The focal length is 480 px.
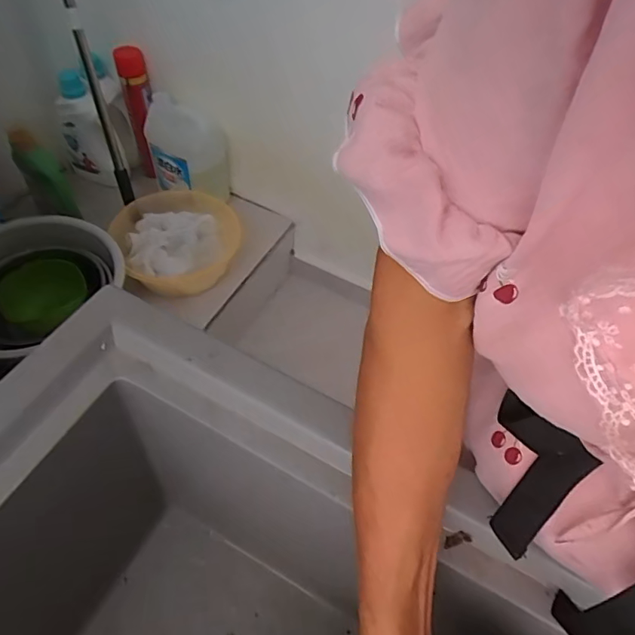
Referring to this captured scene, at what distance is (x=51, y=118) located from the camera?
112.5 cm

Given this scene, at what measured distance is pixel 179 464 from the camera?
503mm

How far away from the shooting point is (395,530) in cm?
22.6

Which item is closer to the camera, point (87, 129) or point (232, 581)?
point (232, 581)

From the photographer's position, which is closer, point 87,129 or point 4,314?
point 4,314

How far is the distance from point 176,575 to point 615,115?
51.0 cm

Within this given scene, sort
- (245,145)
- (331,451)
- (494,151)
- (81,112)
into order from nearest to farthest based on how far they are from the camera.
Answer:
1. (494,151)
2. (331,451)
3. (81,112)
4. (245,145)

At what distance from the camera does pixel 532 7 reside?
135mm

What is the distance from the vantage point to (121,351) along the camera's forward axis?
362mm

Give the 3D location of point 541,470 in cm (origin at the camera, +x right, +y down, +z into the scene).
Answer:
(12.2, 8.3, 25.9)

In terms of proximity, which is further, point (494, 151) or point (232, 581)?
point (232, 581)

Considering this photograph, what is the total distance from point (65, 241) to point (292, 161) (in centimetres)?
55.2

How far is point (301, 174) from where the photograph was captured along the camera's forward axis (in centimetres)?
121.7

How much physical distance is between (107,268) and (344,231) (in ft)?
2.009

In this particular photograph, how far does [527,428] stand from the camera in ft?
0.870

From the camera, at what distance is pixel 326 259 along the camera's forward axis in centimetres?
133.5

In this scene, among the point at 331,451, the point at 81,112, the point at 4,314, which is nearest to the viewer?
the point at 331,451

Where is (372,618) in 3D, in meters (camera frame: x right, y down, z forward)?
(0.027, 0.144, 0.229)

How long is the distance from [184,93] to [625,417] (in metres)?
1.143

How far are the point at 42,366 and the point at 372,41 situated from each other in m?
0.828

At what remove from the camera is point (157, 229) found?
3.637ft

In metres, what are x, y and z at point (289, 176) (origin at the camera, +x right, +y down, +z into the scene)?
(-0.070, -0.361, 1.219)

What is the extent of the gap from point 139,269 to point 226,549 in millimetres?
691
